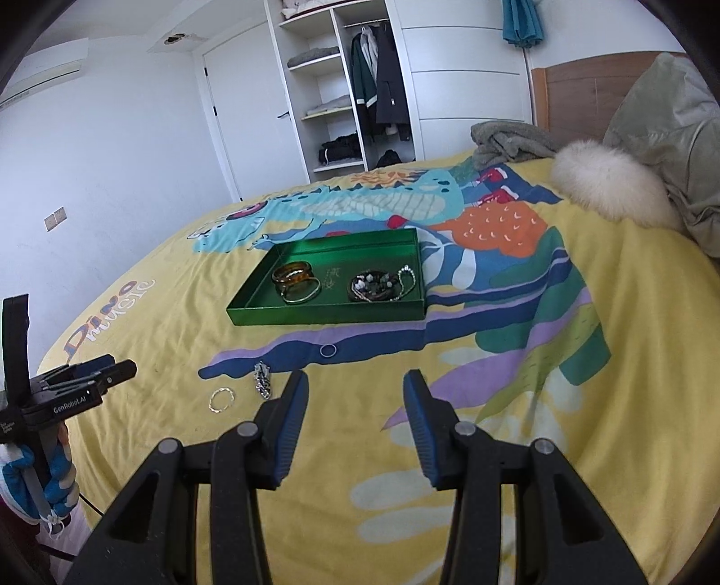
Input: Where along the depth axis is the spot at pixel (517, 304), counting from the camera?
Output: It's roughly 316 mm from the lens.
Input: How distant is the spot at pixel (259, 447) from the spot at pixel (369, 205)?
Output: Somewhere around 693 mm.
Input: What's the camera's distance to the spot at pixel (383, 448)?
Output: Approximately 226 mm.
Input: The spot at pixel (517, 304) is how far from the spot at pixel (264, 169)?
Output: Just about 2522 mm.
Input: How far is it from the spot at pixel (415, 258) over to the spot at pixel (383, 448)?
Output: Close to 336 mm.
